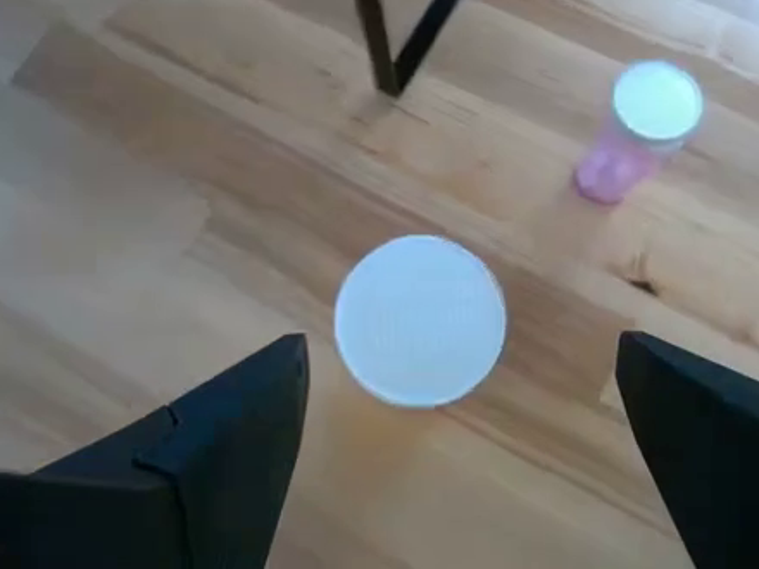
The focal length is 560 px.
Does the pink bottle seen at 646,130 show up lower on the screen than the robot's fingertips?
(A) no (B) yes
A
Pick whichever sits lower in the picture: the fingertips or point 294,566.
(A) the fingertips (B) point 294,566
B
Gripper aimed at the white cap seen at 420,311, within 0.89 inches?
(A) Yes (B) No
A
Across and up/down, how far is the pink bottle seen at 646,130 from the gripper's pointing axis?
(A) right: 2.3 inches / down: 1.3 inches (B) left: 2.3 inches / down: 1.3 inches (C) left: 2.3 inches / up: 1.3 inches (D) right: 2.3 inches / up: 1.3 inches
D
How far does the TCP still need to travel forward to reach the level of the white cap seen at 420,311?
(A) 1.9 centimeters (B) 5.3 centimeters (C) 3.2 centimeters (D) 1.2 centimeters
C
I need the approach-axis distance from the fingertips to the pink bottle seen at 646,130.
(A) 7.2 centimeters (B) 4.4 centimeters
A
